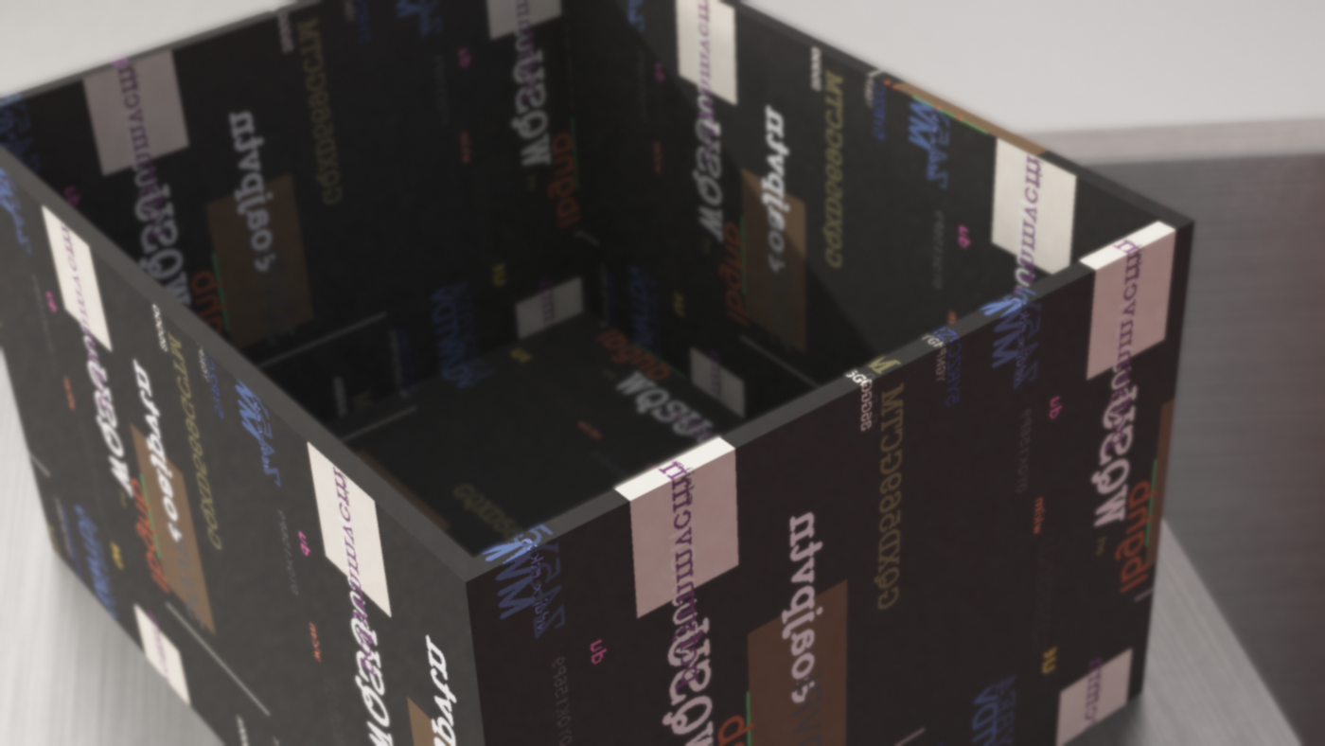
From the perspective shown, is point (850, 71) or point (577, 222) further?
point (577, 222)

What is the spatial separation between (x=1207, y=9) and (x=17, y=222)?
3.28m

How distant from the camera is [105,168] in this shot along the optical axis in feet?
1.00

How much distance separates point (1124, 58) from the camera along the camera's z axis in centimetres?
324.9

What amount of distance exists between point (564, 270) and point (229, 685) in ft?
0.37

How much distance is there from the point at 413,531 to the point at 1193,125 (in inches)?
10.40

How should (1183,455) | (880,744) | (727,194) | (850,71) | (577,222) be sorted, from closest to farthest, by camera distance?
(880,744), (850,71), (727,194), (577,222), (1183,455)

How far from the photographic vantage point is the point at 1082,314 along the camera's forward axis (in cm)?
24.7

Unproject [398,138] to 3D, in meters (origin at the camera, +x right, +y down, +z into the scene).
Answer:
(-0.041, -0.037, 0.336)

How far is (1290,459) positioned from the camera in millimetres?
463

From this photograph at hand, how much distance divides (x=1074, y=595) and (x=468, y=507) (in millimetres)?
101

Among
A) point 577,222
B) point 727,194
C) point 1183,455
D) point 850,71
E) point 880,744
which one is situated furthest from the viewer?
point 1183,455

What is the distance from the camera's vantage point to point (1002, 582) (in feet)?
0.86

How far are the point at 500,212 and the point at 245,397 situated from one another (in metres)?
0.13

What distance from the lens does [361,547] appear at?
22.3 cm

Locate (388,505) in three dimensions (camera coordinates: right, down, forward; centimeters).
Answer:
(-2.7, 1.3, 21.4)

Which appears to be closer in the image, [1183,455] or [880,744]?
[880,744]

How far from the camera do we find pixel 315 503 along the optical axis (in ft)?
0.75

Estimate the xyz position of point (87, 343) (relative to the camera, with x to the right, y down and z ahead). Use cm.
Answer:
(-7.3, -0.4, 27.5)

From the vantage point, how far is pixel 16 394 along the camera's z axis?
0.31 m

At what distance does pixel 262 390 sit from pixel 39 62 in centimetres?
334.0

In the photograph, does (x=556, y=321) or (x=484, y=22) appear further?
(x=556, y=321)

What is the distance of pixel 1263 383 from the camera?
1.481 ft
